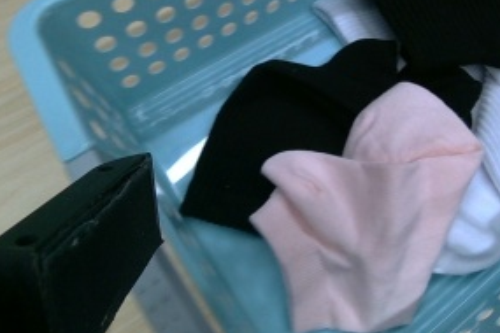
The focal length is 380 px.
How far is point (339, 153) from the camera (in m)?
0.209
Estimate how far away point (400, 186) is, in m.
0.174
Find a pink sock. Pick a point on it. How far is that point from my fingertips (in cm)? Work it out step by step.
Where the fingertips would meet: pixel (339, 172), depth ≈ 11.4 cm
Pink sock: pixel (351, 221), depth ≈ 17.9 cm
Ahead = object depth - fingertip depth = 17.9 - 11.4 = 6.5 cm
Right of the fingertips ≈ 1.1 cm
Down from the fingertips ≈ 2.7 cm
Distance = √(ahead² + right² + down²) = √(6.5² + 1.1² + 2.7²) = 7.1 cm
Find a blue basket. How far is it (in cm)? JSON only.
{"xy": [137, 44], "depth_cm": 18.2}
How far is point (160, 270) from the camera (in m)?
0.113
